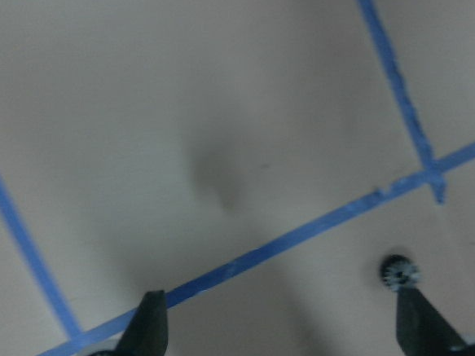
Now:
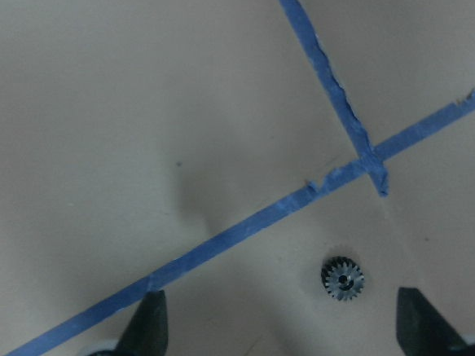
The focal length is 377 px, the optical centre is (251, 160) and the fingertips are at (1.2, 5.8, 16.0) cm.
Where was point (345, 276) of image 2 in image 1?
[402, 272]
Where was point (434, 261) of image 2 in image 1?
out of view
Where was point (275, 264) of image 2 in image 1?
[340, 259]
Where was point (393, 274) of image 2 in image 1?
[442, 273]
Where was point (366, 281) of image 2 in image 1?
[419, 277]
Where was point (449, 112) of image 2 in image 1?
out of view
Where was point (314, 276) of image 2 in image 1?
[374, 271]
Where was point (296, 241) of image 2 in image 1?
[360, 240]
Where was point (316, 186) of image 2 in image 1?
[382, 193]
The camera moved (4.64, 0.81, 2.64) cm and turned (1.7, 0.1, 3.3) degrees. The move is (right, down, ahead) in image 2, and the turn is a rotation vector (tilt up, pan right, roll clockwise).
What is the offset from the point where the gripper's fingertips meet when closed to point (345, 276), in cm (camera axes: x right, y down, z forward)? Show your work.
Same point in image 1: (402, 272)
Lens distortion: small
With the camera's turn undone = (402, 272) rotated by (-1.7, -0.1, -3.3) degrees = (409, 275)
Parallax in x = 409 - 345 = 64 px
Pixels from centre = 409 - 251 = 158 px
Depth = (focal length * move right - pixels from centre * move ahead) / parallax = (377 * 4.64 - 158 * 2.64) / 64 = (1749.28 - 417.12) / 64 = 1332.16 / 64 = 20.8 cm
Right of the camera = (x - centre x) * depth / focal length = (345 - 251) * 20.8 / 377 = 5.2 cm
Down from the camera = (y - centre y) * depth / focal length = (276 - 160) * 20.8 / 377 = 6.4 cm
Offset = (right, down, depth) - fingertips = (5.2, 6.4, 20.8) - (1.2, 5.8, 16.0) = (4.0, 0.6, 4.8) cm
Between the fingers? no
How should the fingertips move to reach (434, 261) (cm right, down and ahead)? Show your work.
Same point in image 1: out of view, so can't triangulate
Depth: about 21.3 cm
Right of the camera = (x - centre x) * depth / focal length = (434 - 251) * 21.3 / 377 = 10.3 cm
Down from the camera = (y - centre y) * depth / focal length = (261 - 160) * 21.3 / 377 = 5.7 cm
Offset = (right, down, depth) - fingertips = (10.3, 5.7, 21.3) - (1.2, 5.8, 16.0) = (9.1, -0.1, 5.3) cm
Between the fingers? no
